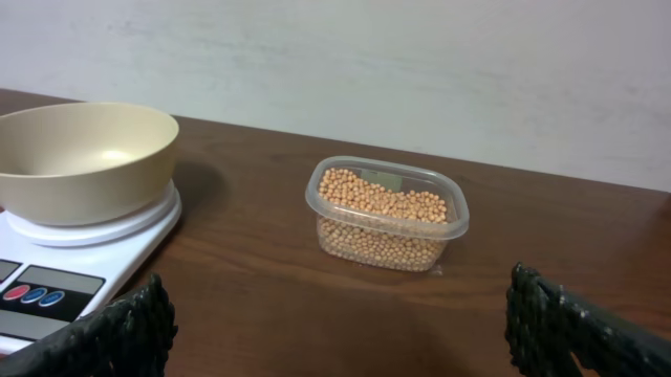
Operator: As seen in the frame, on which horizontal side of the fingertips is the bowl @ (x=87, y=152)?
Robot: left
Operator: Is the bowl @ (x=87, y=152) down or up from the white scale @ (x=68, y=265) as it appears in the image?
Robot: up
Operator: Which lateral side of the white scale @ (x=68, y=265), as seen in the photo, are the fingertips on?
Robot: right
